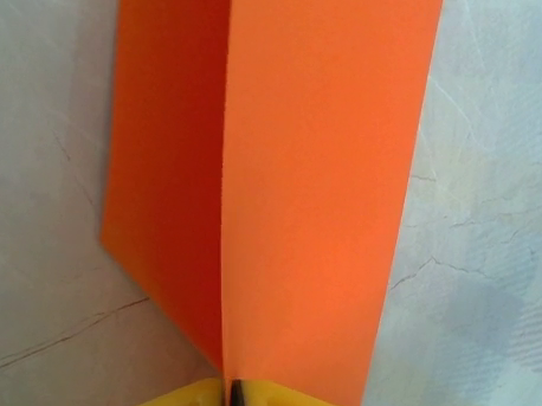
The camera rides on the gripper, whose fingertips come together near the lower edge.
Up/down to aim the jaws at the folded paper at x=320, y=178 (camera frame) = Up
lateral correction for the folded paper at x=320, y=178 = Right: 2.3 cm
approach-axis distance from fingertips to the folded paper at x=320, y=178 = 4.5 cm
